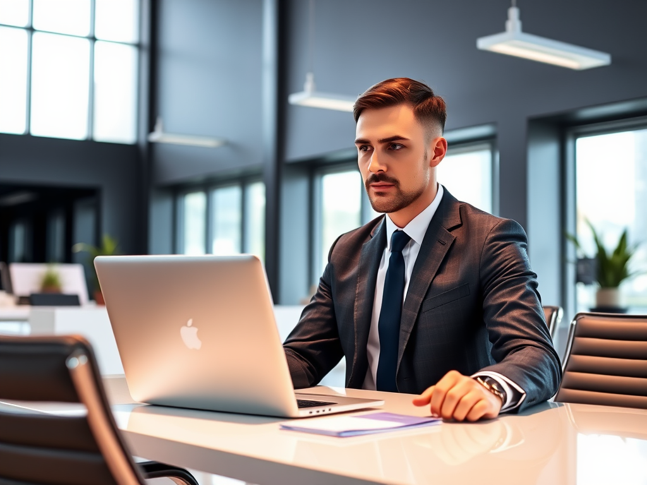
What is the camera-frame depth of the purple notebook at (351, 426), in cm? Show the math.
Opposite edges: (293, 430), (434, 417)
Physical span across the view: about 20.5 cm
Apparent span = sqrt((434 - 293)^2 + (430 - 417)^2) = 142 px
Focal length: about 790 px
Distance = focal length * physical span / apparent span = 790 * 20.5 / 142 = 114.0 cm
